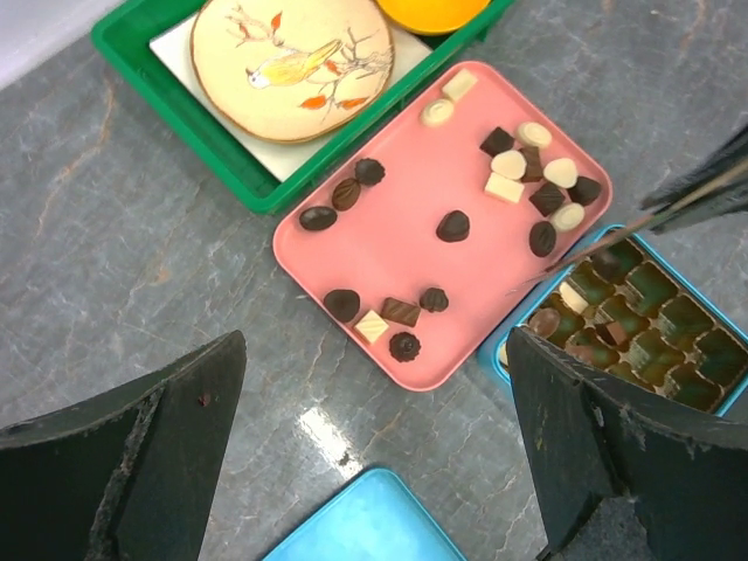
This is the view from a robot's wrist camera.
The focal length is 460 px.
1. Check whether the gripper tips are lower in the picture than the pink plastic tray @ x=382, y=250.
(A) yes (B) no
A
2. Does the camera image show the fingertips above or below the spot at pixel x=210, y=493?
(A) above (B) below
A
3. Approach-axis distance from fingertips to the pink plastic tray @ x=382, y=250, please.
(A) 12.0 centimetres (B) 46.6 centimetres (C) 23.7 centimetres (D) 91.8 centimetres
C
